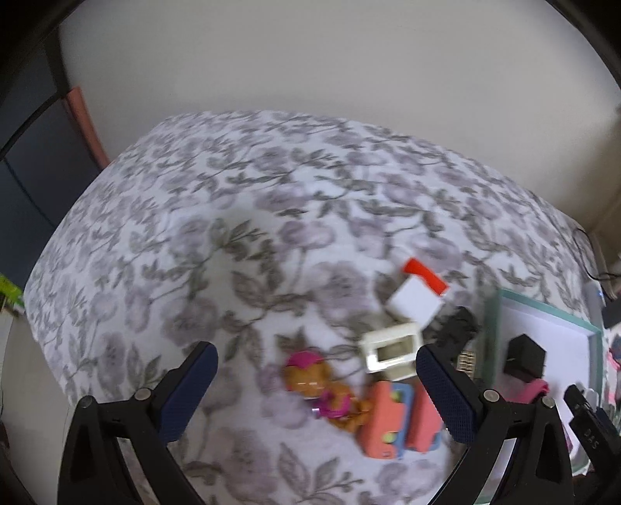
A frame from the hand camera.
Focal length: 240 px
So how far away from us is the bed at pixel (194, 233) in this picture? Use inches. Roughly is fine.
roughly 11 in
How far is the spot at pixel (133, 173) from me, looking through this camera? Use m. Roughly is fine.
roughly 0.38 m
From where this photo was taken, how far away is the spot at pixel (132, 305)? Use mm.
roughly 232 mm
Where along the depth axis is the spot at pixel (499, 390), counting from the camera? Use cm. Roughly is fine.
roughly 18 cm
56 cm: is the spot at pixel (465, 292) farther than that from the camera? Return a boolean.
false
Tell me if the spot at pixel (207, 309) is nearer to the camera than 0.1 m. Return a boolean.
false
